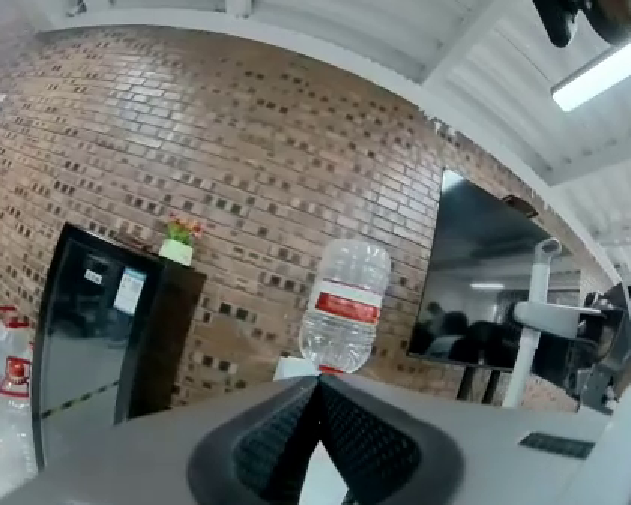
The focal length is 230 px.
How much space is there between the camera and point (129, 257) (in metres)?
0.557

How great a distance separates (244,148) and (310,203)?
1.571 ft

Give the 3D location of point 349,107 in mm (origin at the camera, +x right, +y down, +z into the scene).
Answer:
(214, -943, 1305)

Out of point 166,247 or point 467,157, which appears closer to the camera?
point 166,247

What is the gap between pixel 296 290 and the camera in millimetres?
1102

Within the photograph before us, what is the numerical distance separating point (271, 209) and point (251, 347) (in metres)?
0.693

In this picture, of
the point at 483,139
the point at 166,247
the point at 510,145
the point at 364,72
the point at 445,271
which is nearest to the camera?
the point at 445,271

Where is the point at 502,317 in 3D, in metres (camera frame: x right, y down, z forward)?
(0.833, 0.297, 0.810)

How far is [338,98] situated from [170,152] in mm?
1078

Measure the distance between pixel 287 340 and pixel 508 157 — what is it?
2.401 m

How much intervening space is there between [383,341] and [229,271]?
0.889m

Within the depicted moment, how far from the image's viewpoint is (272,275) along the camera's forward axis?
1.088 m

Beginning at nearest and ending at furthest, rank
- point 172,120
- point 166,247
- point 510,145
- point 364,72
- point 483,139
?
1. point 166,247
2. point 172,120
3. point 364,72
4. point 483,139
5. point 510,145

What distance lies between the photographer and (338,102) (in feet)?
4.247

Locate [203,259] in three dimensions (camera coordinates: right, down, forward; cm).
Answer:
(-54.2, 3.3, 103.4)

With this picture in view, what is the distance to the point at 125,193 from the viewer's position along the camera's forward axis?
98.5 centimetres

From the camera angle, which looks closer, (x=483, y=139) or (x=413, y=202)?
(x=413, y=202)

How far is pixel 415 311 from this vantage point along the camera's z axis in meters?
1.212

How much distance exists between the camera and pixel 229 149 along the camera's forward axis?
1.121 metres

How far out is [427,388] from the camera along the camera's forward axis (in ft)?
3.842

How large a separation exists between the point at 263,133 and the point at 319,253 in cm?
74.7

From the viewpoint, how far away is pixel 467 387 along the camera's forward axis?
0.900 m

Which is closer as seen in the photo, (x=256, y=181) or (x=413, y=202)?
(x=256, y=181)
